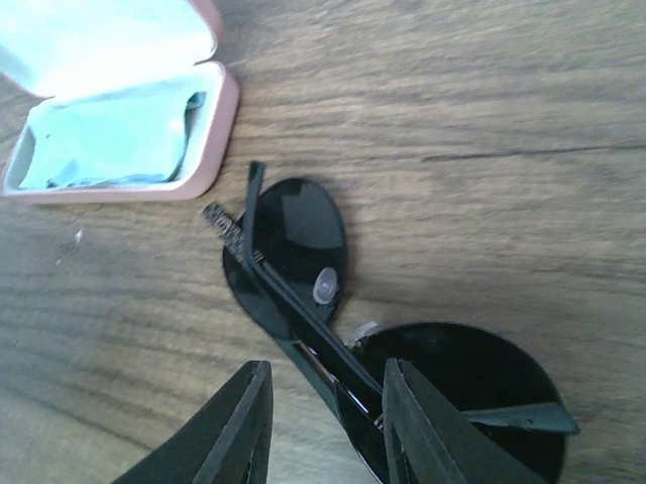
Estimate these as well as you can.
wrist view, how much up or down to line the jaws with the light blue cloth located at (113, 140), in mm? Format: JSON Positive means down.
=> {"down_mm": -31}
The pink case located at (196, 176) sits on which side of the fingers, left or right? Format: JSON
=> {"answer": "left"}
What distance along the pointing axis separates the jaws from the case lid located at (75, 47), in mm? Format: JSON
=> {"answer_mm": 174}
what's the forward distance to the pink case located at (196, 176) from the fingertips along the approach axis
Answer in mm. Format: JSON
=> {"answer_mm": 96}
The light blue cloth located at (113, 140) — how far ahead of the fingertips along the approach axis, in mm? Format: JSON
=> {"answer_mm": 144}
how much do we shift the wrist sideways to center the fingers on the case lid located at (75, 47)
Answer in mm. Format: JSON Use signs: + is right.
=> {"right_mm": -144}
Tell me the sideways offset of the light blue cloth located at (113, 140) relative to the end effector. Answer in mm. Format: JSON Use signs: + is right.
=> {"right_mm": -117}
